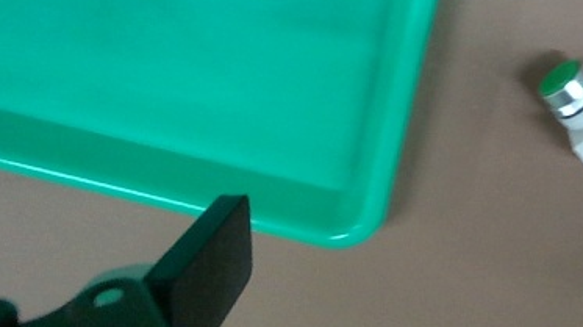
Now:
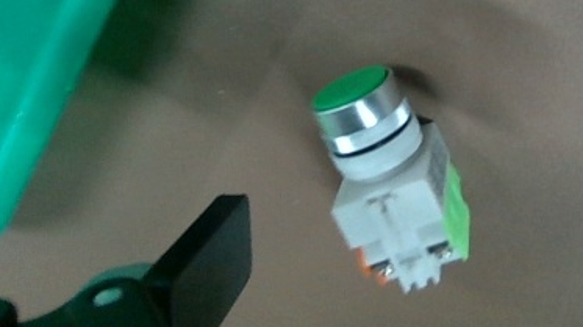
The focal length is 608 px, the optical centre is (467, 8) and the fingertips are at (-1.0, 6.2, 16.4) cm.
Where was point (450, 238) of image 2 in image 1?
out of view
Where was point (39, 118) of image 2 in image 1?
[387, 159]
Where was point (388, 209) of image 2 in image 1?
out of view
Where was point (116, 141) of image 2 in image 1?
[421, 156]
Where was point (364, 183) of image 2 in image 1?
out of view
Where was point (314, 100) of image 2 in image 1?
[540, 90]
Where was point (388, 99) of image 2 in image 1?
out of view
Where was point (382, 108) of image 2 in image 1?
[582, 85]
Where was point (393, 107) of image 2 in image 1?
out of view
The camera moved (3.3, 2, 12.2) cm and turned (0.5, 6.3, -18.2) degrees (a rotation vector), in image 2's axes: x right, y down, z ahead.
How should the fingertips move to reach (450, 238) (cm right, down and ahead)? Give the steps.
Same point in image 1: out of view, so can't triangulate
Estimated depth: about 16.9 cm
Right of the camera = (x - centre x) * depth / focal length = (450 - 467) * 16.9 / 608 = -0.5 cm
Down from the camera = (y - centre y) * depth / focal length = (238 - 8) * 16.9 / 608 = 6.4 cm
Offset = (right, down, depth) - fingertips = (-0.5, 6.4, 16.9) - (-1.0, 6.2, 16.4) = (0.5, 0.2, 0.5) cm
Between the fingers? yes
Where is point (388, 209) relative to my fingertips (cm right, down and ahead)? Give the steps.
Same point in image 1: out of view, so can't triangulate
Estimated depth: about 16.7 cm
Right of the camera = (x - centre x) * depth / focal length = (388 - 467) * 16.7 / 608 = -2.2 cm
Down from the camera = (y - centre y) * depth / focal length = (209 - 8) * 16.7 / 608 = 5.5 cm
Offset = (right, down, depth) - fingertips = (-2.2, 5.5, 16.7) - (-1.0, 6.2, 16.4) = (-1.2, -0.7, 0.3) cm
Between the fingers? yes
